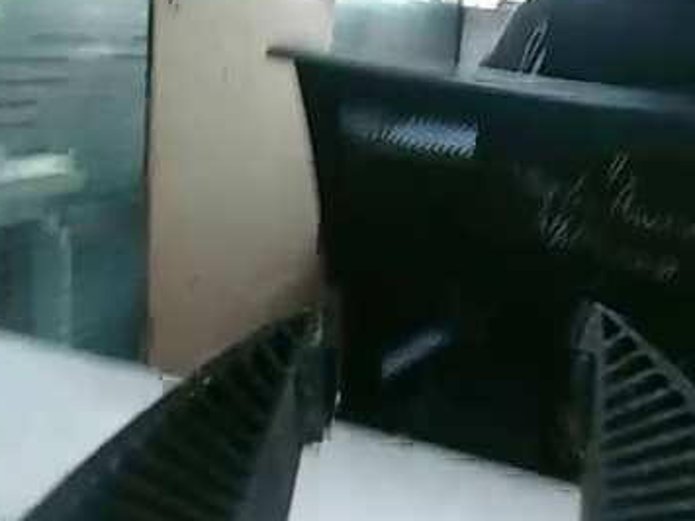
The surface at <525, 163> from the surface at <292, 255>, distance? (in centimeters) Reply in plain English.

Going straight from the surface at <525, 163> to the surface at <292, 255> covers 87 centimeters.

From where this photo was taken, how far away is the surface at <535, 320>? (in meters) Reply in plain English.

The distance from the camera to the surface at <535, 320> is 0.55 meters.

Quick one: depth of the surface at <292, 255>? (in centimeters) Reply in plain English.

From the viewpoint of this photo, the surface at <292, 255> is 134 centimeters away.

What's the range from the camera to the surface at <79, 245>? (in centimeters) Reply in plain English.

From the lens, the surface at <79, 245> is about 111 centimeters away.

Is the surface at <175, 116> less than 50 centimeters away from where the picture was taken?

nope

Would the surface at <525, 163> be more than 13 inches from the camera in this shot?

yep

